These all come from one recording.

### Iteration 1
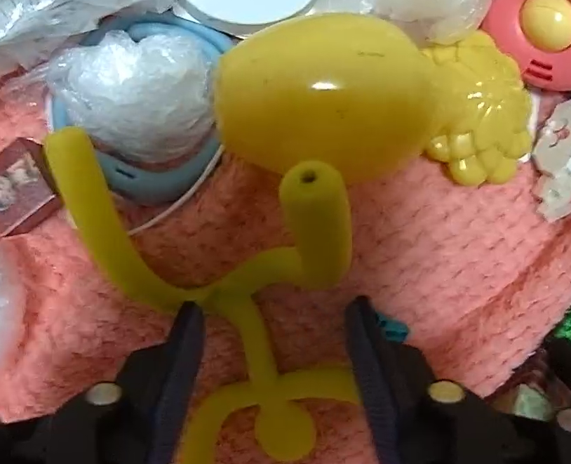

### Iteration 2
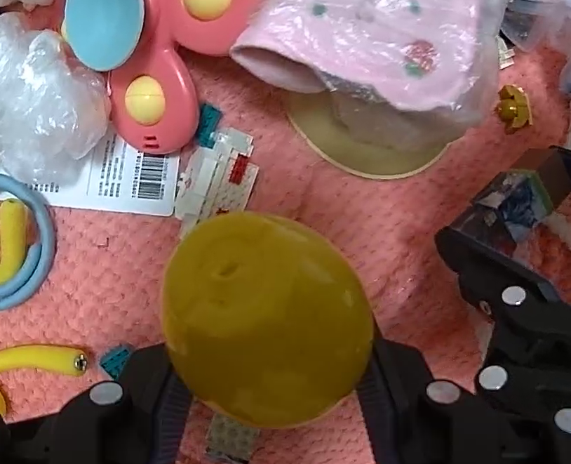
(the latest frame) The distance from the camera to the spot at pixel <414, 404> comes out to 3.0 inches.
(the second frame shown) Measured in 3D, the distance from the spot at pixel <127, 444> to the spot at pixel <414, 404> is 2.1 inches.
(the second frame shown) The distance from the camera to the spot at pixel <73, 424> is 2.6 inches.
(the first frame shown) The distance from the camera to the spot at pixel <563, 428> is 2.5 inches.
